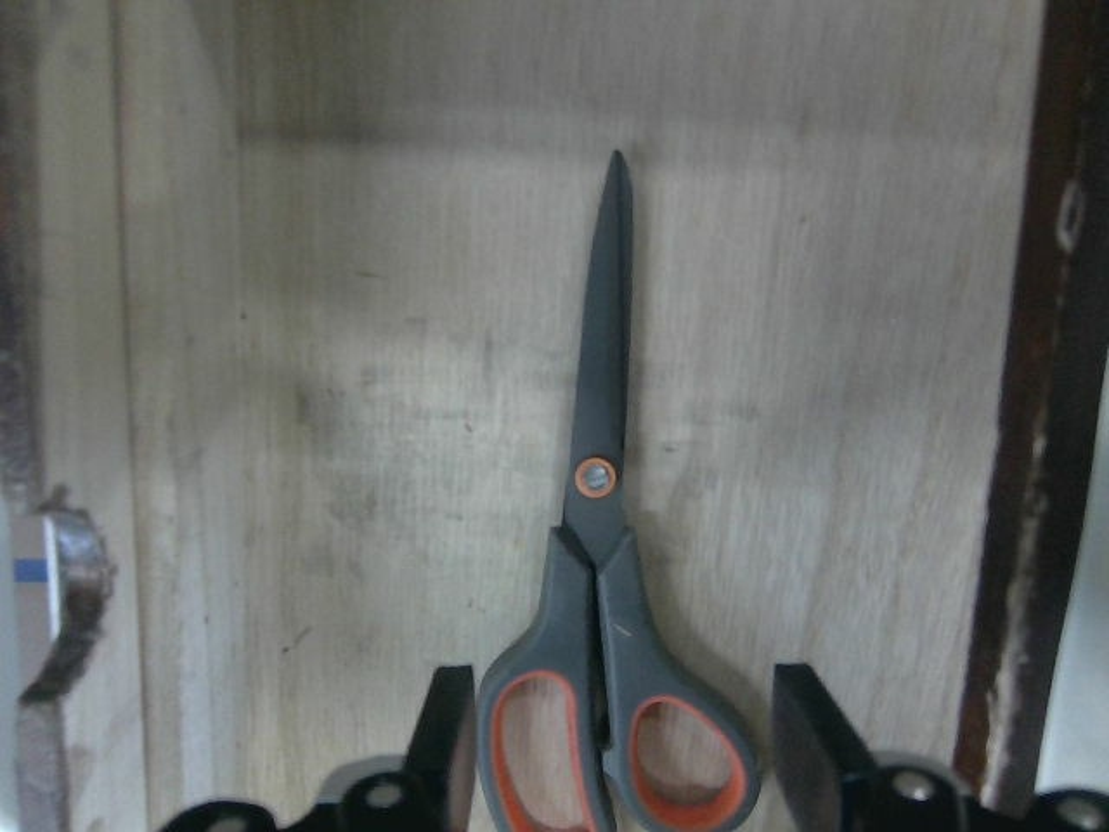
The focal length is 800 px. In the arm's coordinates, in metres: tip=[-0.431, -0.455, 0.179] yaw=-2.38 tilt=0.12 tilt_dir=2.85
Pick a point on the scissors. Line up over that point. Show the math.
Scissors: pixel (591, 642)
Where the gripper would land: (593, 591)
Offset right in the image ≈ 0.000 m
Offset up in the image ≈ -0.015 m
Image right, in the arm's axes = (cos(yaw), sin(yaw)) = (cos(-2.38), sin(-2.38)) = (-0.724, -0.690)
Image up, in the arm's axes = (-sin(yaw), cos(yaw)) = (0.690, -0.724)
Move = offset right × image right + offset up × image up = 0.000 × (-0.724, -0.690) + (-0.015) × (0.690, -0.724) = (-0.010, 0.011) m
New position = tip + move = (-0.431, -0.455) + (-0.010, 0.011) = (-0.441, -0.444) m
Distance to move = √((-0.010)² + 0.011²) = 0.015 m
Lined up to begin with (within 0.02 m)? 0.015 < 0.02, so yes
